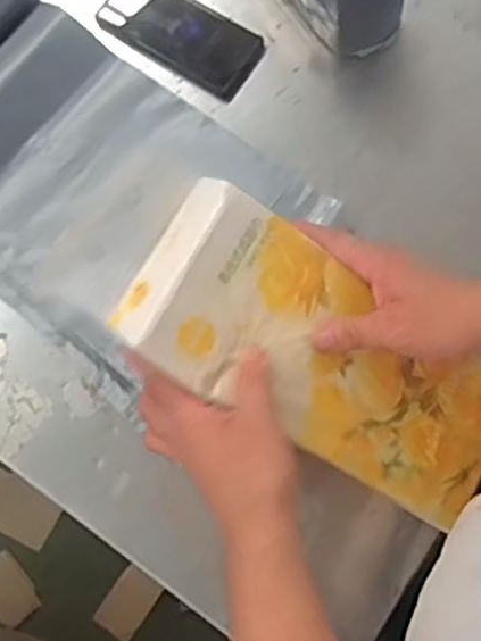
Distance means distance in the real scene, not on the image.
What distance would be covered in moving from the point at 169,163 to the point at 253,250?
23.8 cm

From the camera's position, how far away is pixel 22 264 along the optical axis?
2.276ft

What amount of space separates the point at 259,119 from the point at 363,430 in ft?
1.115

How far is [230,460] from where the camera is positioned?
47.9 centimetres

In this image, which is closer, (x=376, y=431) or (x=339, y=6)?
(x=376, y=431)

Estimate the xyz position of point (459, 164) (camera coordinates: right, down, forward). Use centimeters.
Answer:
(21.5, -15.4, 68.6)

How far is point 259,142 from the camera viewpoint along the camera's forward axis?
2.343ft

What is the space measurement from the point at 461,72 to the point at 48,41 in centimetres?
40.7

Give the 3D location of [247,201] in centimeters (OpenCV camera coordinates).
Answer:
(0.6, -8.3, 50.0)

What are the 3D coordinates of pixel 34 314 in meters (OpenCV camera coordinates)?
(-0.186, -0.008, 0.697)

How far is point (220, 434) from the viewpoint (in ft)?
1.593

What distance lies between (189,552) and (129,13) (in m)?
0.531

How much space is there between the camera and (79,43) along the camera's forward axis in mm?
714

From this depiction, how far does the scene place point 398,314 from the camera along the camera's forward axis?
487 mm

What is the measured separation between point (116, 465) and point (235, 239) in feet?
0.910

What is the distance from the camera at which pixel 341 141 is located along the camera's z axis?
70.6 centimetres

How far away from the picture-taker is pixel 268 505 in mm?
461

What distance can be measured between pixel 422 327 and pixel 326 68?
1.204ft

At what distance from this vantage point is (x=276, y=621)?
1.430ft
